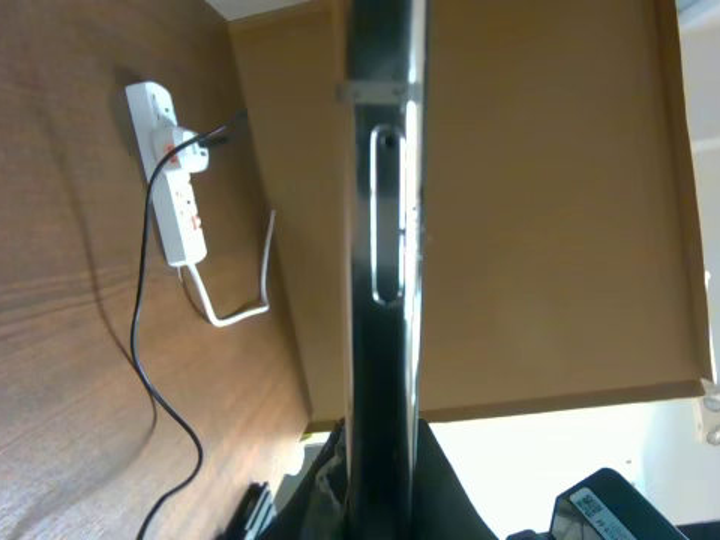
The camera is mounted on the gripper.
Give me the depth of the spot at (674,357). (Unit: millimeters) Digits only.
862
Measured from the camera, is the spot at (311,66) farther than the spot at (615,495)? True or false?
True.
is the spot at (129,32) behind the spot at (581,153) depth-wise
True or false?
False.
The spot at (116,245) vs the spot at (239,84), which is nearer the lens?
spot at (116,245)
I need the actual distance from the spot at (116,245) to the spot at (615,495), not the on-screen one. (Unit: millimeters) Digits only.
471
